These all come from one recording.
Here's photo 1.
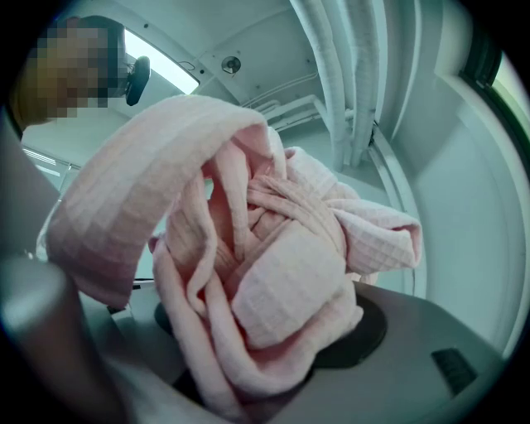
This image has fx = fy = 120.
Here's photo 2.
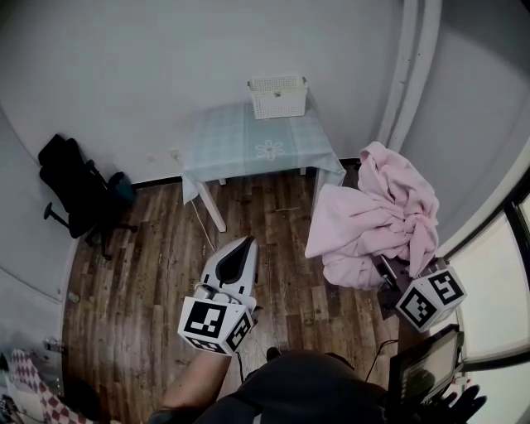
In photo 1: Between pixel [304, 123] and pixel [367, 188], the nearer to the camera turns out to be pixel [367, 188].
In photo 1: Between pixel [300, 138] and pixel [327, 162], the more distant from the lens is pixel [300, 138].
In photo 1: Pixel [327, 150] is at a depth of 114 cm.
